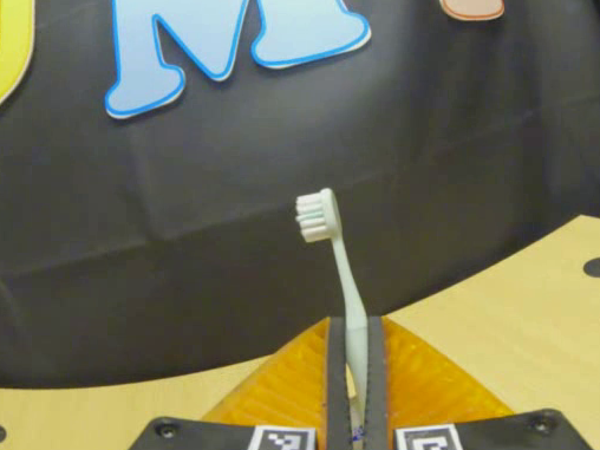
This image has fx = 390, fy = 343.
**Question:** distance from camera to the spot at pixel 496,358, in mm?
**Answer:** approximately 355 millimeters

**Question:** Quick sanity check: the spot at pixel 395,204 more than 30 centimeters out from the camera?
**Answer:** yep

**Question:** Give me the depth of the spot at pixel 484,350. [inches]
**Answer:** approximately 14.8 inches

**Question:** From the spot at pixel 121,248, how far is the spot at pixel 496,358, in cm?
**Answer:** approximately 48.2 centimeters

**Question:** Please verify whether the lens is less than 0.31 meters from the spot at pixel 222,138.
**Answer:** nope

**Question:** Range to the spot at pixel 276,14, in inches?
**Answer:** approximately 17.4 inches

